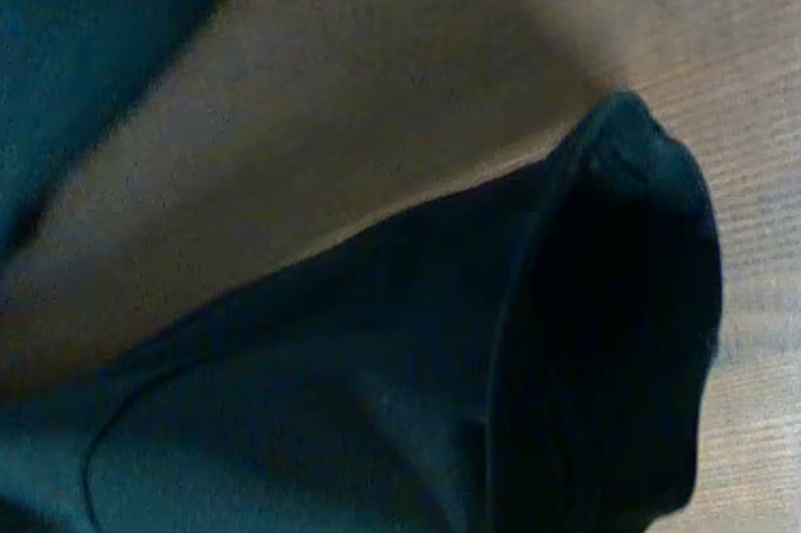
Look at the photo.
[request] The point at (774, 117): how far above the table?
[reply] 0.000 m
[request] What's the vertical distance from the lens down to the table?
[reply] 0.178 m
